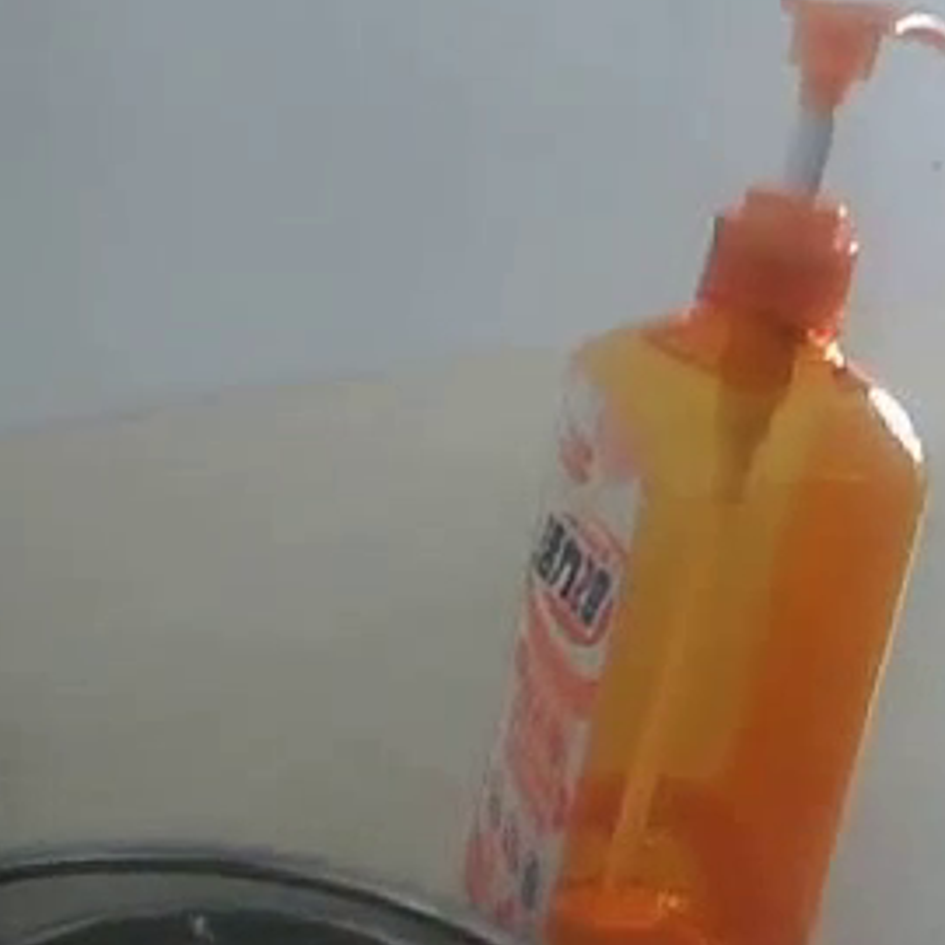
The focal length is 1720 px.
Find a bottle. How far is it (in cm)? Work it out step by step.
Position in the image: (719, 558)
Edges: (547, 511), (902, 588)
Apparent size = √((902 − 547)² + (588 − 511)²) = 363 px
Real size ≈ 7.9 cm
Depth = focal length × real size ÷ apparent size = 1720 × 7.9 ÷ 363 = 37.4 cm
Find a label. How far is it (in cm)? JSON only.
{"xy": [579, 551], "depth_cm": 36.7}
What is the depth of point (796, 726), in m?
0.372
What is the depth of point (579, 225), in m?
1.043
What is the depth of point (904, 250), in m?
1.358
